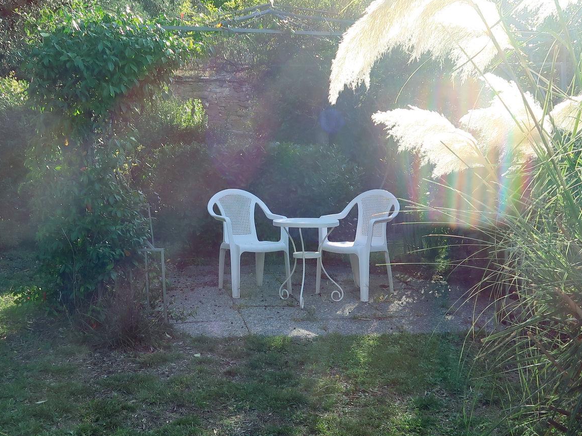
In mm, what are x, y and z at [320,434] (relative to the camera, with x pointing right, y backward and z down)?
(141, -3139, 1042)

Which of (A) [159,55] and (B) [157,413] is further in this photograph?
(A) [159,55]

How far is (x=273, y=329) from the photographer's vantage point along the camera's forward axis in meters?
4.83

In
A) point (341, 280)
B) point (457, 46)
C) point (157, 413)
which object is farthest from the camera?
point (341, 280)

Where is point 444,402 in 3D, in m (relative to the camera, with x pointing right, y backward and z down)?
(0.82, -3.55, 0.99)

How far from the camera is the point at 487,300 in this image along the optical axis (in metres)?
5.40

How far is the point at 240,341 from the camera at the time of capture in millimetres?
4533

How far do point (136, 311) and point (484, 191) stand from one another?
2518mm

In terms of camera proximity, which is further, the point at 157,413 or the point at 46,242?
the point at 46,242

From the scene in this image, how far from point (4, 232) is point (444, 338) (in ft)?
17.4

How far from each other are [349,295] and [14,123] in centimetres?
421

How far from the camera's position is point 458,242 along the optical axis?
5.85 meters

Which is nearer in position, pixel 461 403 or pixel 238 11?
pixel 461 403

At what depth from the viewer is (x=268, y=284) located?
6.24 meters

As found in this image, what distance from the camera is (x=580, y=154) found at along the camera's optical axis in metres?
2.19

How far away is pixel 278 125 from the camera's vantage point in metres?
9.64

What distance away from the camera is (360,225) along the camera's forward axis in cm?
603

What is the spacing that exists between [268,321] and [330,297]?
941 millimetres

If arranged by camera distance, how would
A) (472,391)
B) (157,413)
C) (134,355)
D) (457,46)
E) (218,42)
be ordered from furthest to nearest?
(218,42) → (134,355) → (157,413) → (472,391) → (457,46)

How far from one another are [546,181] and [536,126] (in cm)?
19

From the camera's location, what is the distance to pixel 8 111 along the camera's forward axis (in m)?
7.27

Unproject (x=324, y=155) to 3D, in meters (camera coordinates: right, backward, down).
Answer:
(0.35, -7.05, -0.65)

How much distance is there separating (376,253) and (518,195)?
4.14m
